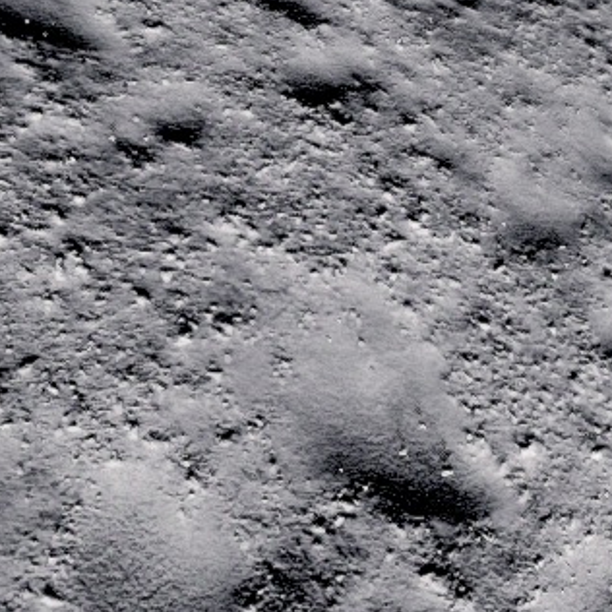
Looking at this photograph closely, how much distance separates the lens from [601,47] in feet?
23.4

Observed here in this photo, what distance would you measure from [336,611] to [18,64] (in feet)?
12.8

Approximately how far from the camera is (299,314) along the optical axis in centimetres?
408

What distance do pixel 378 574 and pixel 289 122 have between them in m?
3.11

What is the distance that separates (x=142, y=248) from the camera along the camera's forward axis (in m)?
3.84

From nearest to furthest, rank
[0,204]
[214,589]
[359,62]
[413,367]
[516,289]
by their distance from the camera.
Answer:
1. [214,589]
2. [0,204]
3. [413,367]
4. [516,289]
5. [359,62]

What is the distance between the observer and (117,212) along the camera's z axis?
3871 millimetres

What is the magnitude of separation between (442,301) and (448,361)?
0.45 meters

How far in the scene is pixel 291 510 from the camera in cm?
361

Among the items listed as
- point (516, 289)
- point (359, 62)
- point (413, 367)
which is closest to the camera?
point (413, 367)

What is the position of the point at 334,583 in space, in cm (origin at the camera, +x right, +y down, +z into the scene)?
(13, 140, 357)

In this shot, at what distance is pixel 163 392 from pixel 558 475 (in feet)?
8.68

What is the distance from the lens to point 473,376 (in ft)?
14.6

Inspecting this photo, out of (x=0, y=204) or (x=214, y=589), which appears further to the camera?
(x=0, y=204)

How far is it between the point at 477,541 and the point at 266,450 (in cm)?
138

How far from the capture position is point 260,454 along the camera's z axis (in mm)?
3645

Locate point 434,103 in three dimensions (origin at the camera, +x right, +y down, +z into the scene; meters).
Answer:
(1.19, -1.89, 5.56)

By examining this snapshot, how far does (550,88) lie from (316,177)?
3.32m

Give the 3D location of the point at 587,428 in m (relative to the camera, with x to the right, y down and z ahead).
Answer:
(1.94, 0.80, 4.67)

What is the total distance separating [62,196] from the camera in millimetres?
3767

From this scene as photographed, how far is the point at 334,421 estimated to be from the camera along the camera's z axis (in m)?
3.90

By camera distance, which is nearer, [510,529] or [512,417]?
[510,529]

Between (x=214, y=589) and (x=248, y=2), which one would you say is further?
(x=248, y=2)
